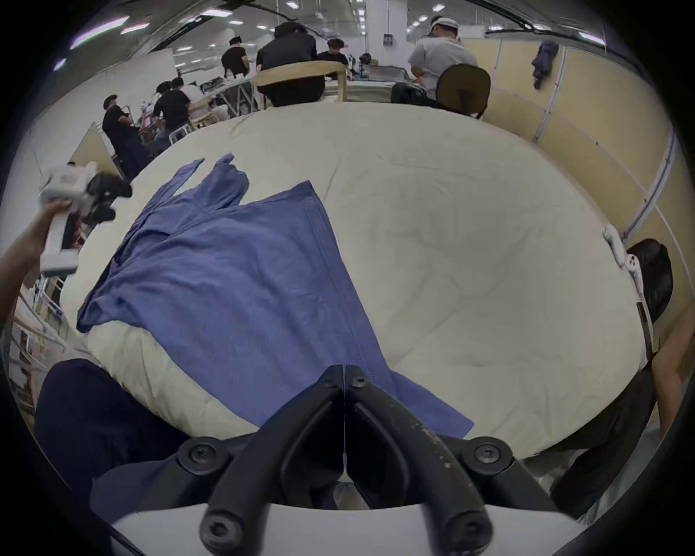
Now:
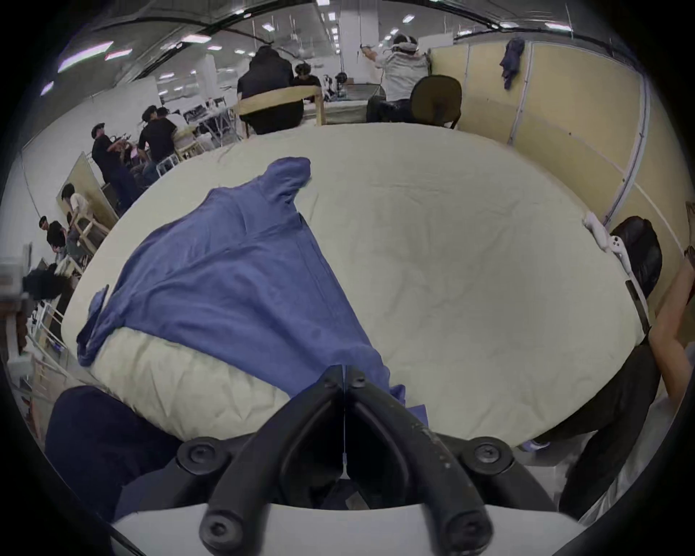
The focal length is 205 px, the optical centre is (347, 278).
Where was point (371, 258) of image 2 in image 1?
[391, 239]
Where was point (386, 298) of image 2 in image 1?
[405, 285]
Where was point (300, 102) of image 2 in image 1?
[321, 78]
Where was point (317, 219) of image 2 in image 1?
[333, 192]
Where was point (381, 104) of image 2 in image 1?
[406, 88]
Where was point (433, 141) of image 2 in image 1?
[458, 129]
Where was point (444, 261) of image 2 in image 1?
[469, 252]
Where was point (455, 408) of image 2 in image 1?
[467, 415]
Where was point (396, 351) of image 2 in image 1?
[412, 346]
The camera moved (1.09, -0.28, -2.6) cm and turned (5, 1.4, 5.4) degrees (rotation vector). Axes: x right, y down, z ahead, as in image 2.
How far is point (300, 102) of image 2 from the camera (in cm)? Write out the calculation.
Same point in image 1: (321, 78)
Lens distortion: too large to triangulate
Estimated depth: about 91.5 cm
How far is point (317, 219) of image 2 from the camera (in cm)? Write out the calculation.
Same point in image 1: (333, 192)
Lens distortion: small
With the camera's turn undone = (333, 192) rotated by (-5, -1.4, -5.4) degrees = (322, 214)
Shift in x = 322 - 317 = 5 px, too small to triangulate
Estimated depth: about 31.6 cm
